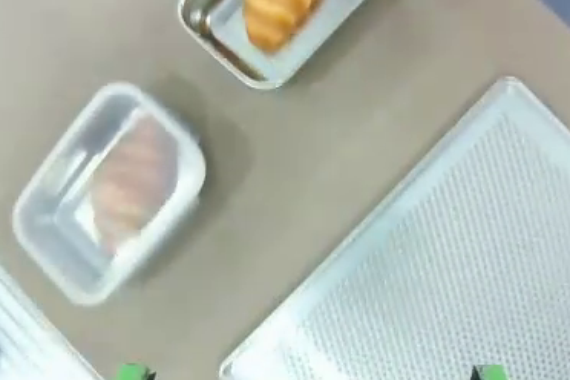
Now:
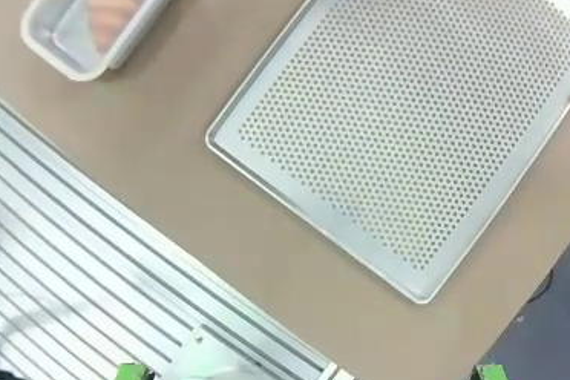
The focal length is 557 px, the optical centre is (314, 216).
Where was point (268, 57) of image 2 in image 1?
[298, 294]
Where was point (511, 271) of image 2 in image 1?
out of view
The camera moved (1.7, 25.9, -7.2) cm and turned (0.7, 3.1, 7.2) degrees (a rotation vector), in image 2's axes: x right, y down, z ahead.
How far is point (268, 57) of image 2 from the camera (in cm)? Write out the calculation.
Same point in image 1: (298, 294)
Lens distortion: small
Corrected for the turn = (298, 294) rotated by (-0.7, -3.1, -7.2) degrees = (278, 304)
Disparity in y = 304 - 57 = 247 px
Pixels from centre = 304 - 216 = 88 px
Depth = (focal length * move down - pixels from centre * move ahead) / disparity = (557 * 25.9 - 88 * (-7.2)) / 247 = (14426.3 - (-633.6)) / 247 = 15059.9 / 247 = 61.0 cm
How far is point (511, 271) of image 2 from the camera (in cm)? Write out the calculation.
Same point in image 1: out of view, so can't triangulate
Estimated depth ≈ 60.2 cm
